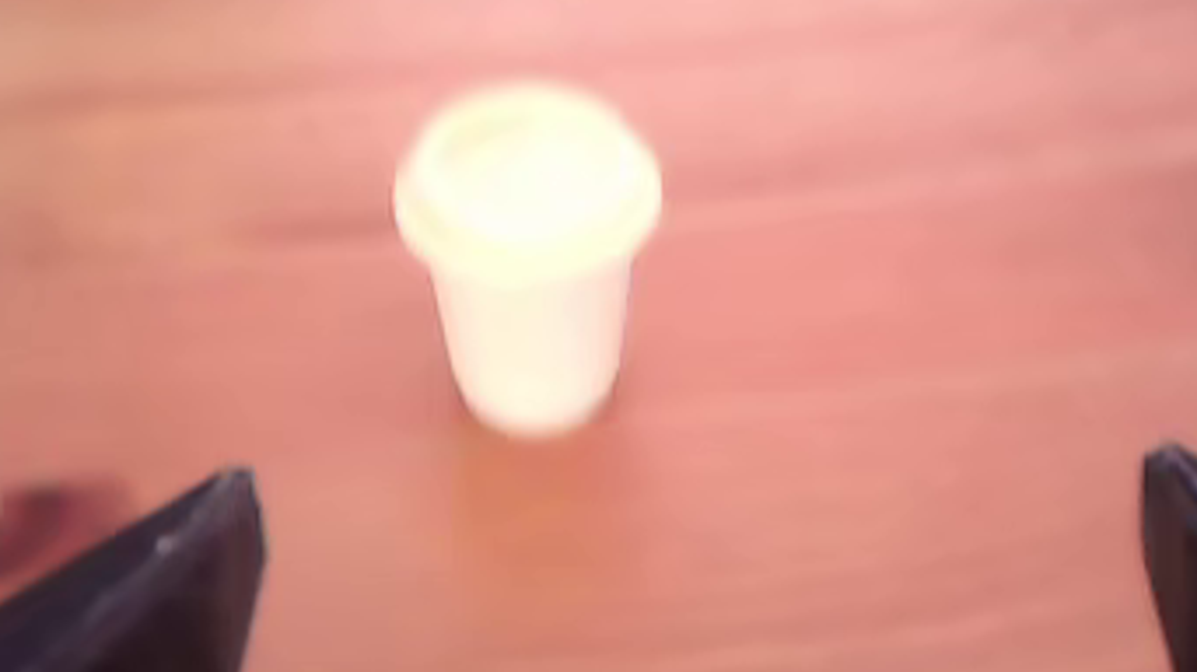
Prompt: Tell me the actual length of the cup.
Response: I'd say 5.1 cm.

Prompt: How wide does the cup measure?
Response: 3.2 cm, roughly.

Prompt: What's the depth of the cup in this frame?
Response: About 21.7 cm from the camera.

